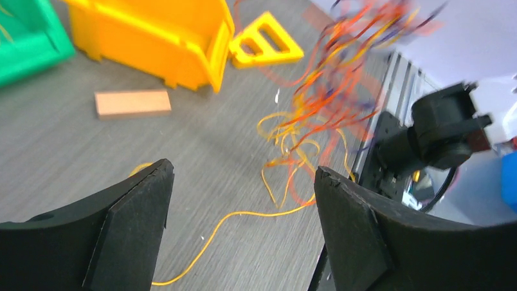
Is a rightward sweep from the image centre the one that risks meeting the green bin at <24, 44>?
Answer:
no
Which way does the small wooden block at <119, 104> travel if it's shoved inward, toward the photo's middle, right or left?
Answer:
right
